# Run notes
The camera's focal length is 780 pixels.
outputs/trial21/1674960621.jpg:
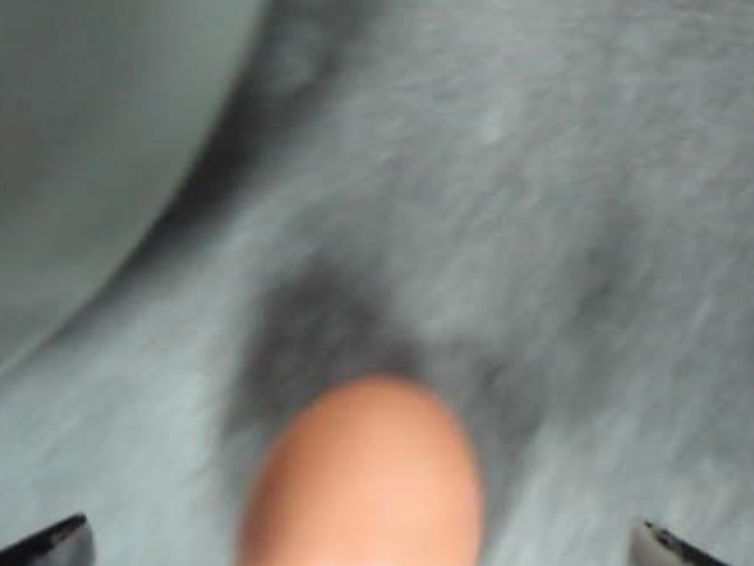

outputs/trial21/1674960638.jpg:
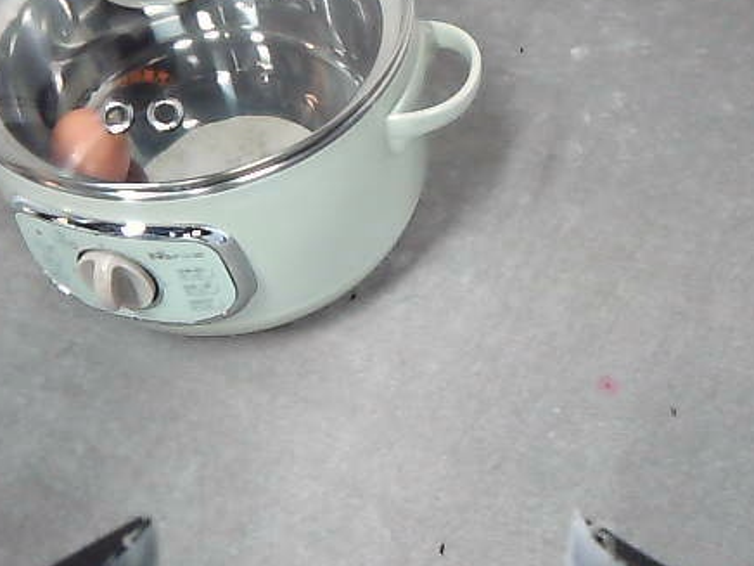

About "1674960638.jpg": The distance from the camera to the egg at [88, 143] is 42.7 centimeters.
